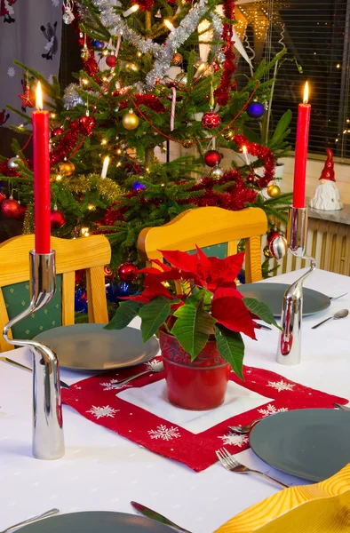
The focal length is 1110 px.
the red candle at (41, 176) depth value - 1.7 metres
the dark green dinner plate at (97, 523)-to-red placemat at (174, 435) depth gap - 0.3 metres
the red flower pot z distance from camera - 1.9 metres
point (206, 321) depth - 1.9 metres
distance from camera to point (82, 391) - 2.1 metres
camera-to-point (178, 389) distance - 2.0 metres
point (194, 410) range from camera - 2.0 metres
